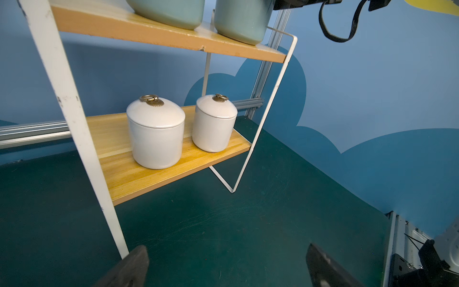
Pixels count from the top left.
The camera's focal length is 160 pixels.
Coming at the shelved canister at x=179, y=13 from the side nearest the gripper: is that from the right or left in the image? Right.
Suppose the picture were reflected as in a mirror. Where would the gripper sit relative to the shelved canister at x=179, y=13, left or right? Left.
